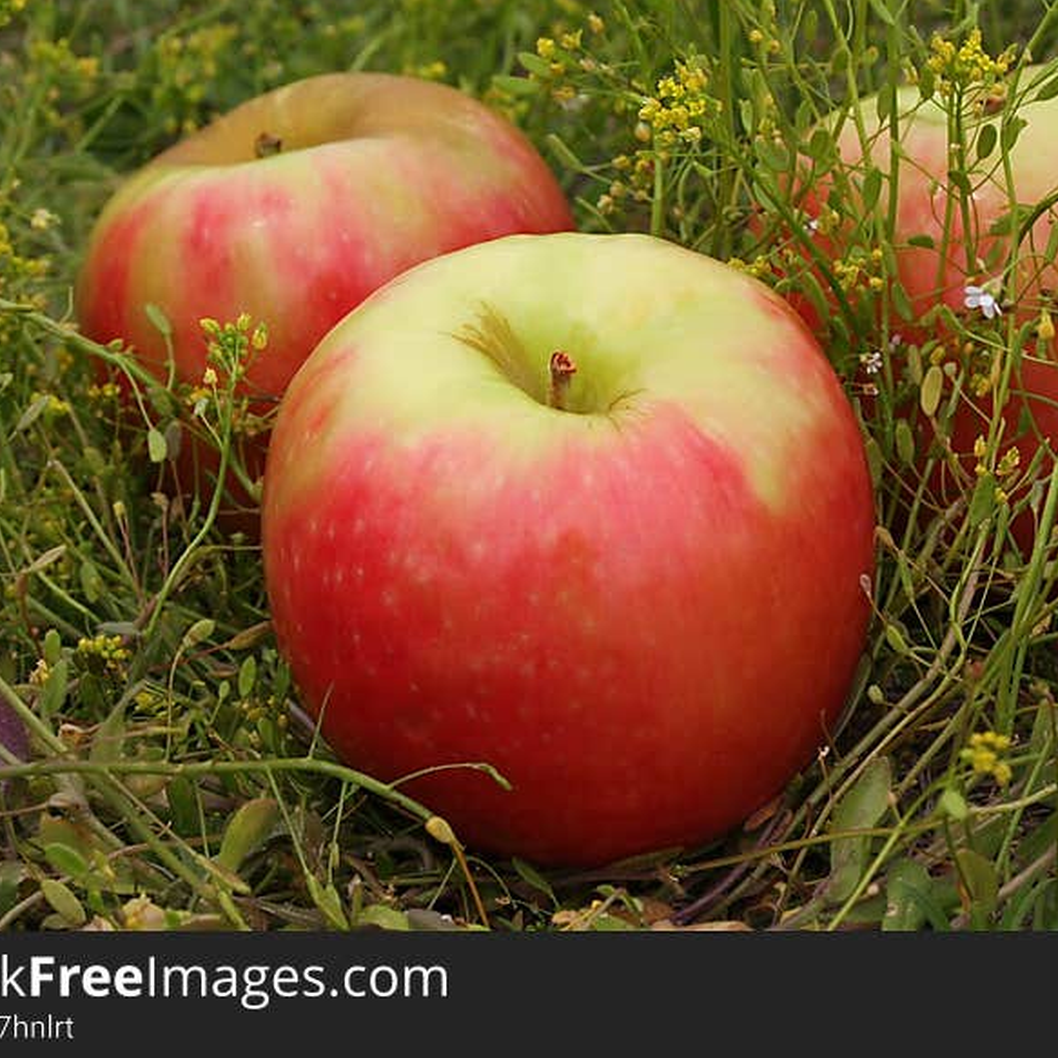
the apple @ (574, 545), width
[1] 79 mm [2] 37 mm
1
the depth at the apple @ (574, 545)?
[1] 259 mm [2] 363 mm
2
